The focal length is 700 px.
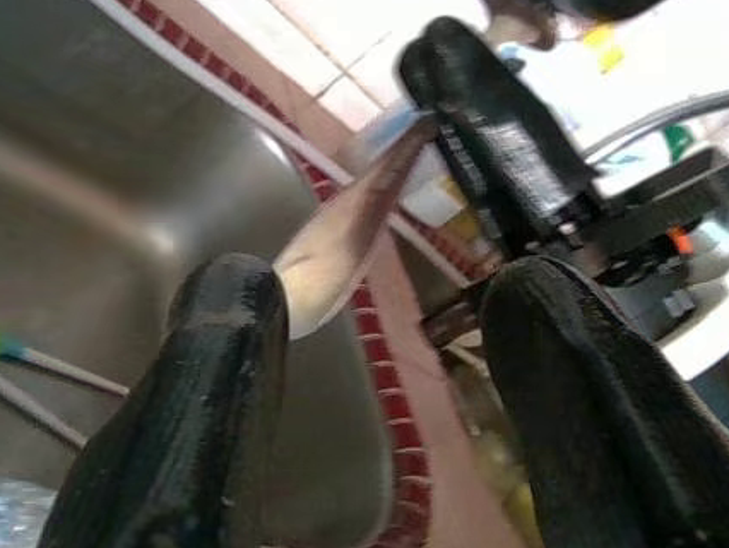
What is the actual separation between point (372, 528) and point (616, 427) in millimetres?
301

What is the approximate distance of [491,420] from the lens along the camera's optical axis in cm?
51.9

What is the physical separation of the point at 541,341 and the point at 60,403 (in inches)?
15.49

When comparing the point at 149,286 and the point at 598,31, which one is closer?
the point at 149,286

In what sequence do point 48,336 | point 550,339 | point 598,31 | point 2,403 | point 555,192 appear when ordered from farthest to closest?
1. point 598,31
2. point 48,336
3. point 2,403
4. point 555,192
5. point 550,339

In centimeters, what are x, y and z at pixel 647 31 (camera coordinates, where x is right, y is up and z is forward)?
(25.6, 22.0, 62.1)

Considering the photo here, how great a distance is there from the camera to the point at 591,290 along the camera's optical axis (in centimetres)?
8.6

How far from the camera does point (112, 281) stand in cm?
50.2

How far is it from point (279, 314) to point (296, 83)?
1.721ft

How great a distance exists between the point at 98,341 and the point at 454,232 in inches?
15.37

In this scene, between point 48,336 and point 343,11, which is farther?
point 343,11

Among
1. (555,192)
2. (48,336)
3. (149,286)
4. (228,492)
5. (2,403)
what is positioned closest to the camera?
(228,492)

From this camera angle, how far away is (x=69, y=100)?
44.1cm

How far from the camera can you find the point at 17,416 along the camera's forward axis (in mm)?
385

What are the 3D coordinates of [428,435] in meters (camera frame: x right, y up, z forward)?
(0.038, -0.098, 0.420)

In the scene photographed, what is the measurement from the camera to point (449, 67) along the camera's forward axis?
0.197m

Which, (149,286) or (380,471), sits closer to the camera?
(380,471)

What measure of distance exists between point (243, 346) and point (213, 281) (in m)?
0.016

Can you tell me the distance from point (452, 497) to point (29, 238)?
32.2 centimetres

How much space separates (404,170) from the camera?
185mm

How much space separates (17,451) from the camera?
1.228 ft

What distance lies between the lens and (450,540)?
366 mm

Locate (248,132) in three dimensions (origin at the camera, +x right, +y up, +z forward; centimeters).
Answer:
(-8.4, 10.2, 48.8)
